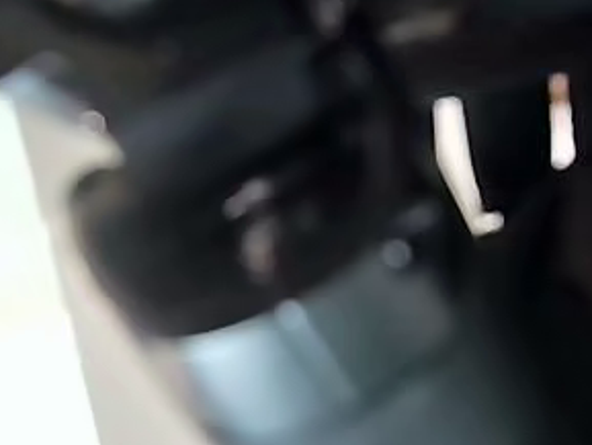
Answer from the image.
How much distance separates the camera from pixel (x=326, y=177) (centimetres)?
6.9 centimetres or so.

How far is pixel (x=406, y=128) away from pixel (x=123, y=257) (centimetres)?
roughly 3.6 centimetres

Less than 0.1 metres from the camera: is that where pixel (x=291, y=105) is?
yes

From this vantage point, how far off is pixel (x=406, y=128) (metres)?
It's 0.071 metres away.

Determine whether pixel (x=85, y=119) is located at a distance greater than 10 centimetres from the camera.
no

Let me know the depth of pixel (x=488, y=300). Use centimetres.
Pixel (x=488, y=300) sits about 7.4 centimetres away.

